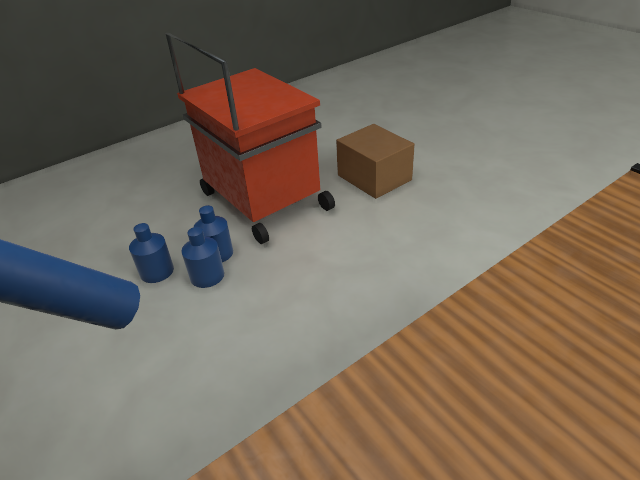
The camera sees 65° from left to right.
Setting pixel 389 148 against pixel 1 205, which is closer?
pixel 389 148

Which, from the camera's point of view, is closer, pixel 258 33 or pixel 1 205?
pixel 1 205

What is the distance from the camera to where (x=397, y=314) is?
7.263ft

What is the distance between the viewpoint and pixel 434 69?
14.225 feet

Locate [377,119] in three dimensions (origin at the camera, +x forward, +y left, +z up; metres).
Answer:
(3.672, -0.420, 0.880)

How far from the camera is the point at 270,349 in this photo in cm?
210.6

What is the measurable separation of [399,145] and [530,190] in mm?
794

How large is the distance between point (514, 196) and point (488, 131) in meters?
0.78

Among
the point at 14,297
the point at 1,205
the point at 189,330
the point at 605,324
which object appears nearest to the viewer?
the point at 14,297

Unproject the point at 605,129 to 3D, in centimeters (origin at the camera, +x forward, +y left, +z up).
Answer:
(336.3, -191.0, 73.9)

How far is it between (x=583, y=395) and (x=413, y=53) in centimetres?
426.8

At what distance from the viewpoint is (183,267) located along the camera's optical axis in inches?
99.95

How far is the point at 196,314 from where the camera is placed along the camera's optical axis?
2.29 metres

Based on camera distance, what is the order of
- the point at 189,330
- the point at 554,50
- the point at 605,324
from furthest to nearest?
the point at 554,50, the point at 189,330, the point at 605,324

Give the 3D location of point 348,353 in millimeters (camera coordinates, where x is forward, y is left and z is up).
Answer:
(2067, -117, -467)

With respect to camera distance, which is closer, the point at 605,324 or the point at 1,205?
the point at 605,324

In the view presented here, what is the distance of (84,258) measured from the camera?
8.661 ft

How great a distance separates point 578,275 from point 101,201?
2716 millimetres

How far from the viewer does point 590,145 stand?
3217mm

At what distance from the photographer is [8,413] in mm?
1942

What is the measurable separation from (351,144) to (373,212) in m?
0.43

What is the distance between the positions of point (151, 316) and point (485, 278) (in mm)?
1633

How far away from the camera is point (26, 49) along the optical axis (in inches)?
118.52
